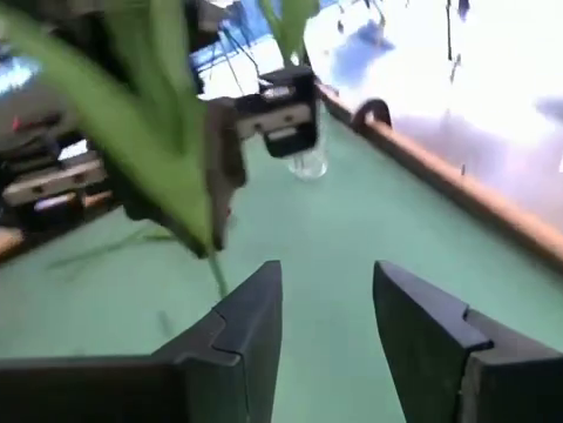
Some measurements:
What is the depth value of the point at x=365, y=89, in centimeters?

247.8 centimeters

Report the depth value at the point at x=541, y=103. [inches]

72.9 inches

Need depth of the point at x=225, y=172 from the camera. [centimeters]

21.0 centimeters

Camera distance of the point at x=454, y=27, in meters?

2.707 meters

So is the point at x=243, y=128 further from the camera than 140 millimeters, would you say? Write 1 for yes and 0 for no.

1

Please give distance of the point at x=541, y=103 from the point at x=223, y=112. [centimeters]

218.6 centimeters

